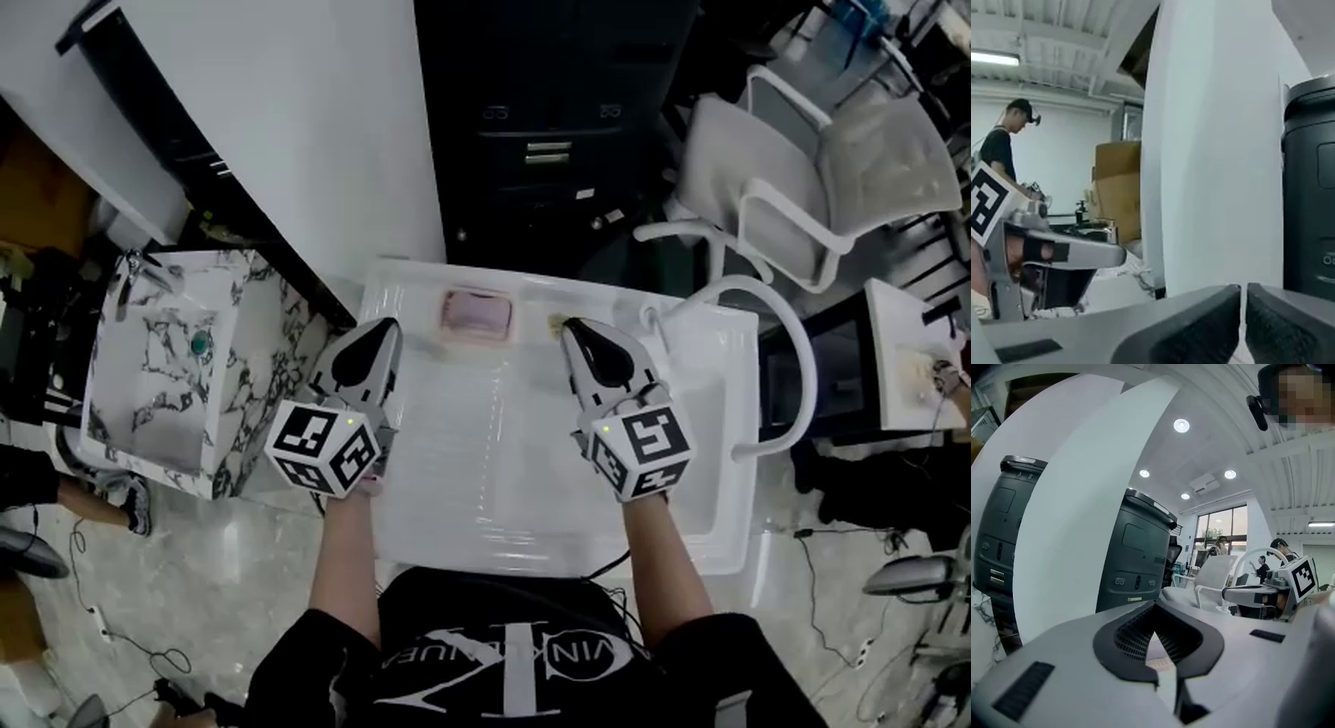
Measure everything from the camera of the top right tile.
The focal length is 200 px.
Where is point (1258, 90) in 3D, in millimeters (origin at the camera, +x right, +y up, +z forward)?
(241, 236, 432)

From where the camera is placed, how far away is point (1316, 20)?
8.822 feet

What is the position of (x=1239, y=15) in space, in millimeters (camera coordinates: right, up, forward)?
(178, 443, 419)

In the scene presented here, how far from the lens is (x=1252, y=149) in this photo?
0.409 meters

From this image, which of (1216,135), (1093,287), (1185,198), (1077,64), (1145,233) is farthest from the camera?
(1077,64)

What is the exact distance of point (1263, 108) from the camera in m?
0.436

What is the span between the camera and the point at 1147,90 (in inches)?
59.49

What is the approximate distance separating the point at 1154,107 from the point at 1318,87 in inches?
46.41

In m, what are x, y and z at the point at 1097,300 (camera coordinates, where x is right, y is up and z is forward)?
(-0.177, -0.325, 0.568)

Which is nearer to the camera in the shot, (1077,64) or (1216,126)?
(1216,126)

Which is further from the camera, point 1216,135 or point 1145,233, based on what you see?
point 1145,233

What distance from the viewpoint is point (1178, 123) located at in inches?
18.46

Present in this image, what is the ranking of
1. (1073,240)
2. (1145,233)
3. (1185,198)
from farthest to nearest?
(1145,233)
(1185,198)
(1073,240)

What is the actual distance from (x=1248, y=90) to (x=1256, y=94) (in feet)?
0.081

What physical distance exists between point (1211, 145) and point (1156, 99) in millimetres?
1183

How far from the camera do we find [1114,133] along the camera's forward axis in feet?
8.418

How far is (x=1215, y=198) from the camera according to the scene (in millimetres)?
365

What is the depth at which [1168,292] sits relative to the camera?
52.1 centimetres

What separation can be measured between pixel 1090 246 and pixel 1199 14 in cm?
54.9

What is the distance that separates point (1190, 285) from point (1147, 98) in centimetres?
137.5

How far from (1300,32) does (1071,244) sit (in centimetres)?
546.9

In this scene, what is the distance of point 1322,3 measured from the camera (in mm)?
2284

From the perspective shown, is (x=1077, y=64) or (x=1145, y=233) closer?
(x=1145, y=233)
